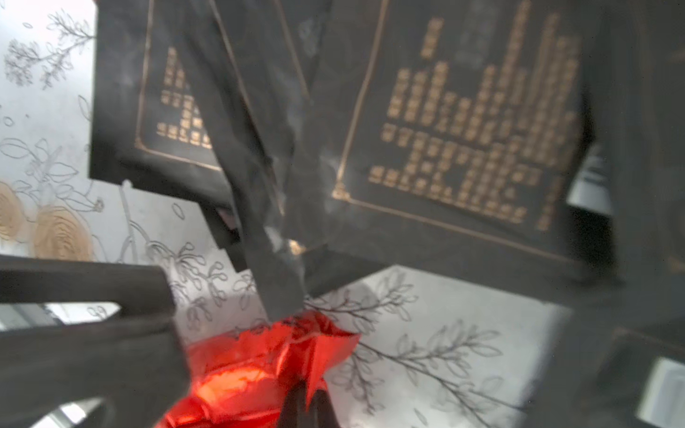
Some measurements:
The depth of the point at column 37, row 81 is 12.2 centimeters.
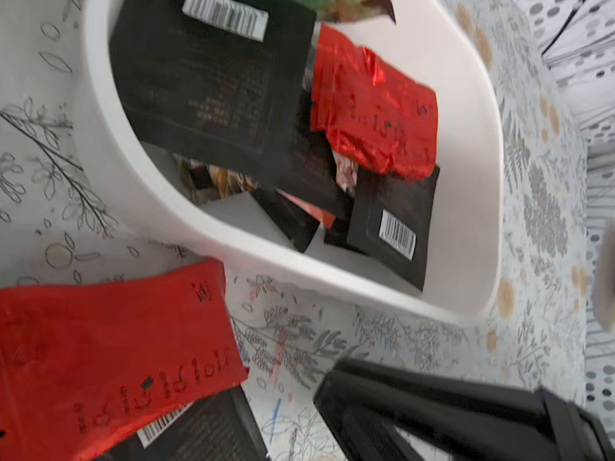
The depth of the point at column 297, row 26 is 20.2 centimeters.
